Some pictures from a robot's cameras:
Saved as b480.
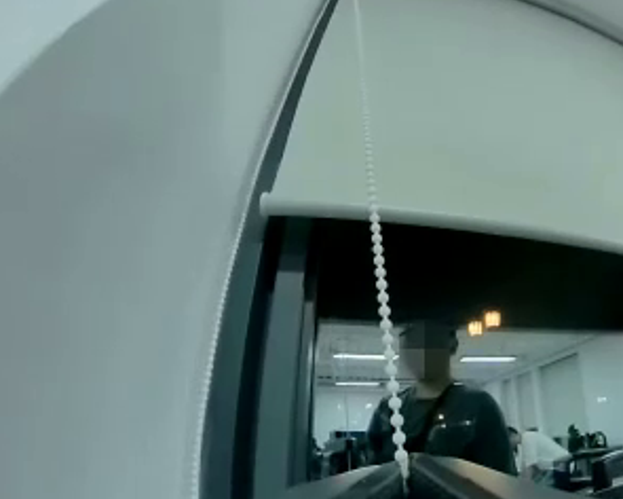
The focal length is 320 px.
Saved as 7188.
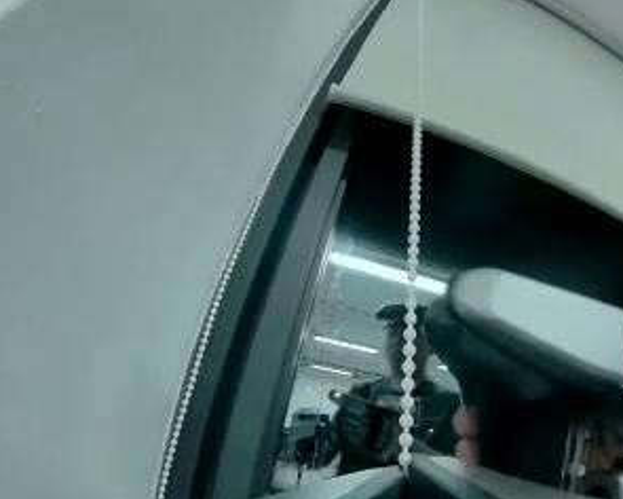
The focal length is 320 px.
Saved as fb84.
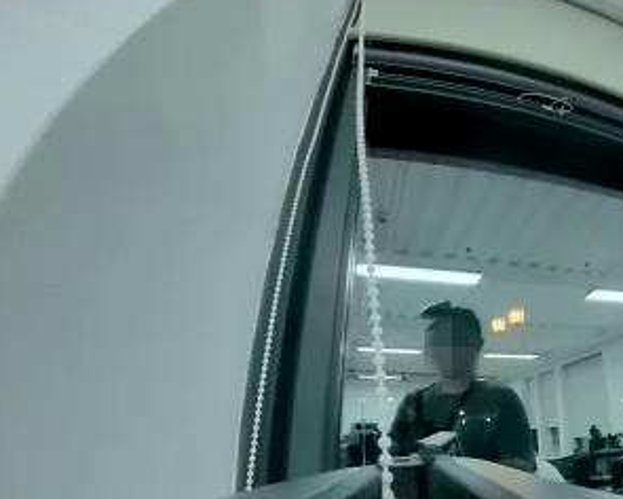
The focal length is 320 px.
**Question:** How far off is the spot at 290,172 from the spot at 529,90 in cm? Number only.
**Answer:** 50.4

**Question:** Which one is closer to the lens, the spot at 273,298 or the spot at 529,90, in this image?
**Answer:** spot at 273,298

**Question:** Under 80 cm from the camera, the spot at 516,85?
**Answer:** Yes.

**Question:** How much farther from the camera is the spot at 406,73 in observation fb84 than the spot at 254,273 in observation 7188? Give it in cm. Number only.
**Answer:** 26.1

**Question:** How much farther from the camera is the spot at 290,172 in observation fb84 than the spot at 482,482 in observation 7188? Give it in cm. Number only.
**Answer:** 32.6

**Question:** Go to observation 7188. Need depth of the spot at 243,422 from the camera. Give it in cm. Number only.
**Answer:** 25.5

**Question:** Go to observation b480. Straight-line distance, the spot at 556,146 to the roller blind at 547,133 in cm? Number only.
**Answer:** 2.7

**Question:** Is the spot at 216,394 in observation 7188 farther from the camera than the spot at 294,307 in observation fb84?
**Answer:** No.

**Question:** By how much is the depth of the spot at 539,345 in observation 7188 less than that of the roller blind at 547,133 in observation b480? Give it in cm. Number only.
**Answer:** 28.4

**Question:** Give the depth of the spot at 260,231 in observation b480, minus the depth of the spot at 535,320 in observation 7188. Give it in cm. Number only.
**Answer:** 25.0

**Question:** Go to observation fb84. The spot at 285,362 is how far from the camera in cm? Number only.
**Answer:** 30.4

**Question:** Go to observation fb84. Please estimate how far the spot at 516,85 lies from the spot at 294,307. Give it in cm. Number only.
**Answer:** 58.6

